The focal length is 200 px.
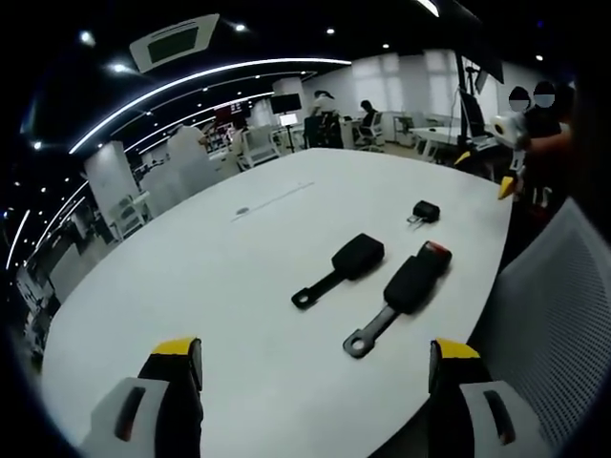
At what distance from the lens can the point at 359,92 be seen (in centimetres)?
355.9

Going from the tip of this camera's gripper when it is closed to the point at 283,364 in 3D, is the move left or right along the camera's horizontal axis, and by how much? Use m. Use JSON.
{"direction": "left", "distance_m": 0.042}

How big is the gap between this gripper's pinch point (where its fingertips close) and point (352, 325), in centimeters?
14.1

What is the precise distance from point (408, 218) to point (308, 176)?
0.458 metres

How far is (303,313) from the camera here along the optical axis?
271 mm

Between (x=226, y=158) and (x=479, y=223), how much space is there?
3.043 meters

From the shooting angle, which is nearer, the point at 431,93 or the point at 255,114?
the point at 431,93

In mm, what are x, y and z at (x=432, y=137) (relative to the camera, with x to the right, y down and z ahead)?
(999, -891, 1330)

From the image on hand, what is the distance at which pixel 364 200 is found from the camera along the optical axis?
49.5 centimetres

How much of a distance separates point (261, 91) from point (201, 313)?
21.558ft

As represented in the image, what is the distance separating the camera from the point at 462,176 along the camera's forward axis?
1.761 feet

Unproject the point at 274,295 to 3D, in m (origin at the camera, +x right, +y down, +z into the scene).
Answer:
(-0.063, 0.082, 0.309)

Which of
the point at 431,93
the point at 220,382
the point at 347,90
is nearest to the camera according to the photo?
the point at 220,382

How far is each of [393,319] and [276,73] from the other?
6341 millimetres

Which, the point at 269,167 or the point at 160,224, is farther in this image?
the point at 269,167

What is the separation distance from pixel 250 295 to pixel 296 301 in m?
0.086

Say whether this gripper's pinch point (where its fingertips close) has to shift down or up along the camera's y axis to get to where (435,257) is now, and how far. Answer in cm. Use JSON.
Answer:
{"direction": "up", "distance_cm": 3.8}

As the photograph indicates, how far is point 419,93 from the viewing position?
2.535 metres

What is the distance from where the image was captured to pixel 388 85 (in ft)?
9.672

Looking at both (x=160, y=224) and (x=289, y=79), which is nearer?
(x=160, y=224)

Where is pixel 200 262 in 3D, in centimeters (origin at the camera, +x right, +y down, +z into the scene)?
(-26.8, 4.7, 42.3)

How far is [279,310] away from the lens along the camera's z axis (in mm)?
282

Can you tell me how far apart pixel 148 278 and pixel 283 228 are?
417 millimetres

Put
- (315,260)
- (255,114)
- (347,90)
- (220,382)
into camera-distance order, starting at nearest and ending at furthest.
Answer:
(220,382) < (315,260) < (347,90) < (255,114)

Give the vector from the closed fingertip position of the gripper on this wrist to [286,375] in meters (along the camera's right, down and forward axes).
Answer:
(-0.036, 0.098, 0.086)

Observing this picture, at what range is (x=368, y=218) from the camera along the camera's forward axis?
1.395ft

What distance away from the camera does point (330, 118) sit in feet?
8.646
